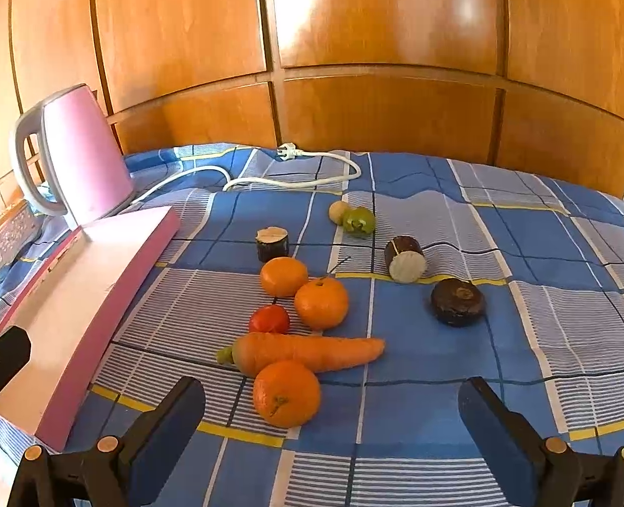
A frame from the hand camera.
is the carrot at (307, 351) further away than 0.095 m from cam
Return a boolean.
True
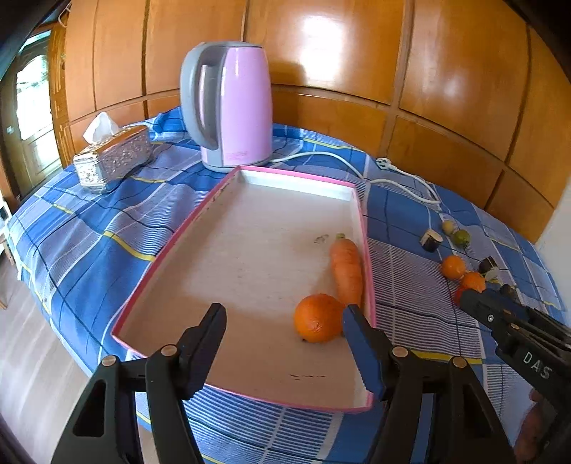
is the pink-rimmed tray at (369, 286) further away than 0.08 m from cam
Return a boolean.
True
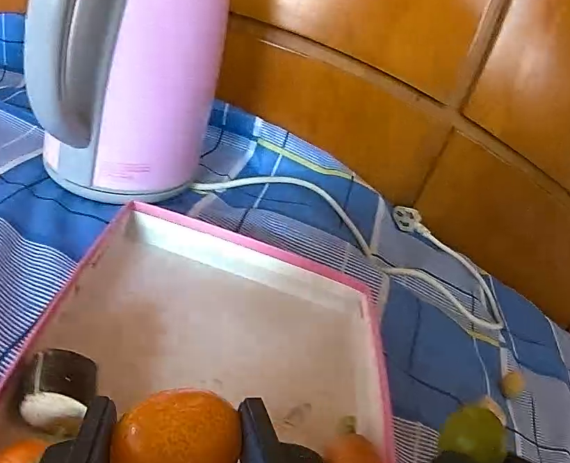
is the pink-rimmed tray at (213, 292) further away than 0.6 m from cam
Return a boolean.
False
